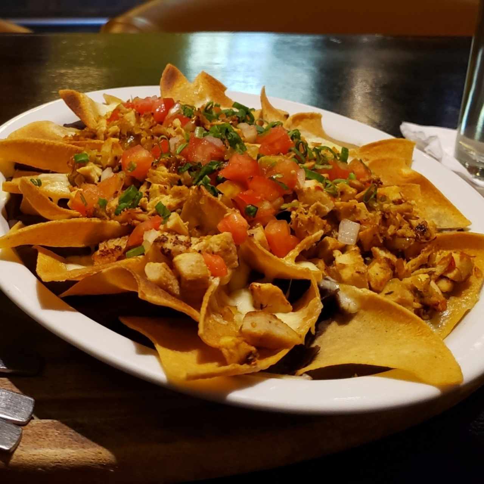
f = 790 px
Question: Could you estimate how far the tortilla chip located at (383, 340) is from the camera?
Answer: 40.0 centimeters

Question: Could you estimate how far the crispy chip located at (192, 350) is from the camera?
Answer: 37.6 centimeters

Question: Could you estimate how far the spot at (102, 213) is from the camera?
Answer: 44.8 centimeters

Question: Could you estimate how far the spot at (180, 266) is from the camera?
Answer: 39.5 centimeters

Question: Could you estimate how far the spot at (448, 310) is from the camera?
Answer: 43.6 centimeters

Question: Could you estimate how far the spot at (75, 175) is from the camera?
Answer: 47.9 centimeters

